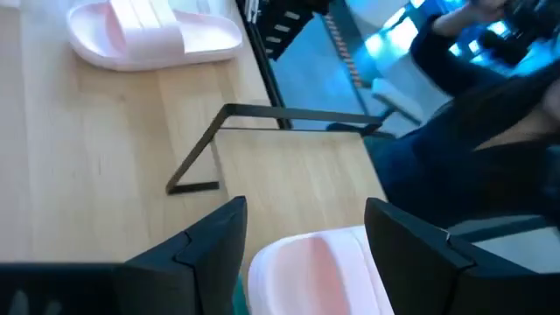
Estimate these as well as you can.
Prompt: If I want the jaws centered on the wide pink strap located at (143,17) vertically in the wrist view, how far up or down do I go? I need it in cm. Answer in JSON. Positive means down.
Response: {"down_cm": -10.5}

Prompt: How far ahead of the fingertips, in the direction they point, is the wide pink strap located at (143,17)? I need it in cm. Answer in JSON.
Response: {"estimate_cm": 30.7}

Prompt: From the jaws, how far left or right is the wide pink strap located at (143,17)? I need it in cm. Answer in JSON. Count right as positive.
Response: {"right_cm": -19.2}

